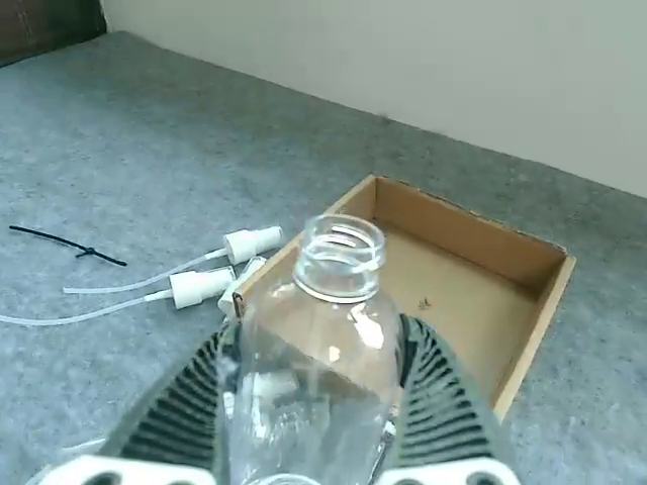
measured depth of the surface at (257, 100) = 0.523m
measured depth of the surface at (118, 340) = 0.285m
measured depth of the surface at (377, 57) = 0.470m
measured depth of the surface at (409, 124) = 0.493m
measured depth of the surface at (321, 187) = 0.407m
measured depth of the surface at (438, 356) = 0.105m
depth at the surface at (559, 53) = 0.378m
